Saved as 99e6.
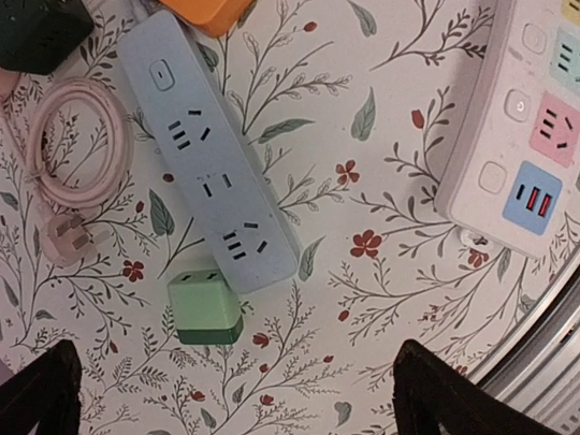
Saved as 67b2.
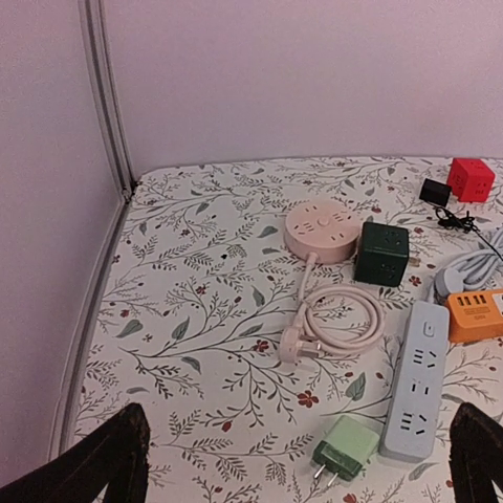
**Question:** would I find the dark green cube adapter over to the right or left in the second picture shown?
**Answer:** Right

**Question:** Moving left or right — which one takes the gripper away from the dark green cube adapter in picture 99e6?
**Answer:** Right

